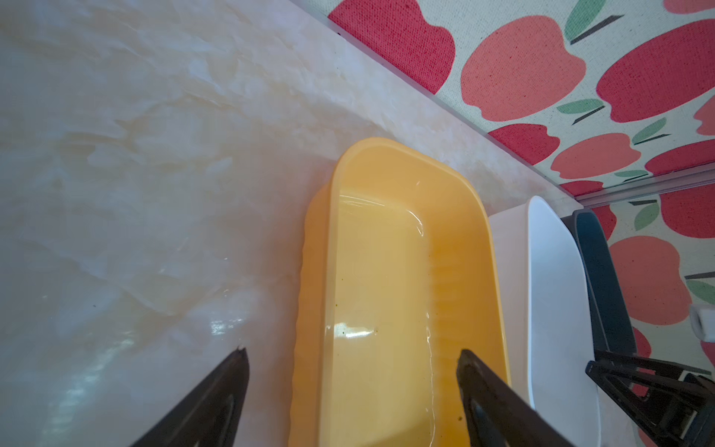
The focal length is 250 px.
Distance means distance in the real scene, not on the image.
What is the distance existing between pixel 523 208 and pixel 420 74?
21.5 cm

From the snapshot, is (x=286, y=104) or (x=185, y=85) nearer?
(x=185, y=85)

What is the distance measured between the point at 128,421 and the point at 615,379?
0.432 m

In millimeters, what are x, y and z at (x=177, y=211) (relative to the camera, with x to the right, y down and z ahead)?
(-104, -4, 149)

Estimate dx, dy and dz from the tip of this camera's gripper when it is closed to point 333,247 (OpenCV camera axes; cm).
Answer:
(-0.9, -3.7, 3.7)

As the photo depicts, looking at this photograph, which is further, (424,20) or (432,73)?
(432,73)

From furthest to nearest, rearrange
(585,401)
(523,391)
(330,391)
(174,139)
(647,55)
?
1. (647,55)
2. (585,401)
3. (523,391)
4. (174,139)
5. (330,391)

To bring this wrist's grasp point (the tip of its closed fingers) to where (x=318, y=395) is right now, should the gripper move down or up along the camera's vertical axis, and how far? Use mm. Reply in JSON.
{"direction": "down", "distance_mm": 24}

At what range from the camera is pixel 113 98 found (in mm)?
143

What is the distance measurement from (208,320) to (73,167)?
3.99 inches

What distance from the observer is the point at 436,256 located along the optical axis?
0.835 ft

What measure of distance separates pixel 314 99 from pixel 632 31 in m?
0.394

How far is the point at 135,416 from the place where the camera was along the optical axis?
12.2cm

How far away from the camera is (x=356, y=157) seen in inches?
6.14

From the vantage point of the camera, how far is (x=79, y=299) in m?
0.120

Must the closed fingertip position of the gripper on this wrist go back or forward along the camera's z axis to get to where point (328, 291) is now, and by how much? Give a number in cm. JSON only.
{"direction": "forward", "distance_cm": 3.0}

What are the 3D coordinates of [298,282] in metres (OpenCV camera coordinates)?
(-0.039, 0.043, 0.182)

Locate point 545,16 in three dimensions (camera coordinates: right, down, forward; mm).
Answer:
(220, -215, 284)

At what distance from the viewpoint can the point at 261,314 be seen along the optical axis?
16.4 centimetres

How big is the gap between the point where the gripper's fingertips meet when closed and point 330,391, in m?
0.030

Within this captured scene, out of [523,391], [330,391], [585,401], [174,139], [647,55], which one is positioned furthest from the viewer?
[647,55]

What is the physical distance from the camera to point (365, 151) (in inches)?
6.23

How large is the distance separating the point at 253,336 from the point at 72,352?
80mm

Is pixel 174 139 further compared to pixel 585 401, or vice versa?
pixel 585 401

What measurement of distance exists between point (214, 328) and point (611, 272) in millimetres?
603

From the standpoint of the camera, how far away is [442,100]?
0.393 m

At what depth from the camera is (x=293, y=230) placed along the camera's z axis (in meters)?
0.188
